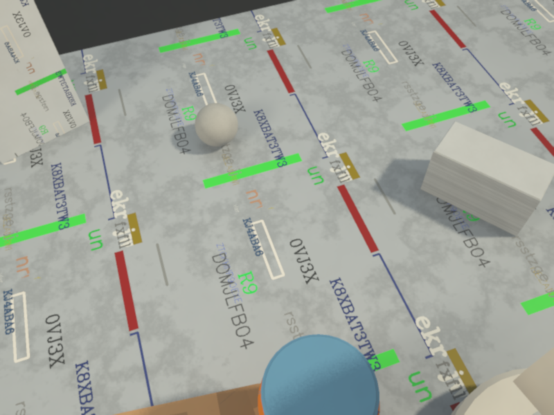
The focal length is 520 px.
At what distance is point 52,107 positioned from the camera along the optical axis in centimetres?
47.6

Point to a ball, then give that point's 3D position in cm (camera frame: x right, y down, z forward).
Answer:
[216,124], at (-5.4, -7.3, 45.8)

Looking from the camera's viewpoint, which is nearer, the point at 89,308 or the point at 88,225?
the point at 89,308

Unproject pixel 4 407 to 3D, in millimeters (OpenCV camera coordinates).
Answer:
(-189, 139, 359)

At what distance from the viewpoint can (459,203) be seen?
0.437 m

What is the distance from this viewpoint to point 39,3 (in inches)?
83.36

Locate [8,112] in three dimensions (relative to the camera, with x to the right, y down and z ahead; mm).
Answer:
(-235, -83, 452)

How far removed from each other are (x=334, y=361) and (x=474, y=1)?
50.9 cm

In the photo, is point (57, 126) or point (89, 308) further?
point (57, 126)

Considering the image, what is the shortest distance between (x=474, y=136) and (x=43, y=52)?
1.195 ft

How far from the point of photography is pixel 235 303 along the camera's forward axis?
1.305ft

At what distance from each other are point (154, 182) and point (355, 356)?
0.269 metres

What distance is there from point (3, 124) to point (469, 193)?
0.405m

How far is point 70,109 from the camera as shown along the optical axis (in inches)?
19.26

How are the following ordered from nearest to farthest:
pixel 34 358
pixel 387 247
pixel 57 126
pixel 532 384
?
pixel 532 384, pixel 34 358, pixel 387 247, pixel 57 126

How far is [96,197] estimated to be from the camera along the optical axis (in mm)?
459

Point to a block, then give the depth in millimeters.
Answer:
(487,178), 398 millimeters

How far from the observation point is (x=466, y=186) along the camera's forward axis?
418mm

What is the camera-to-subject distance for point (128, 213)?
44.8cm
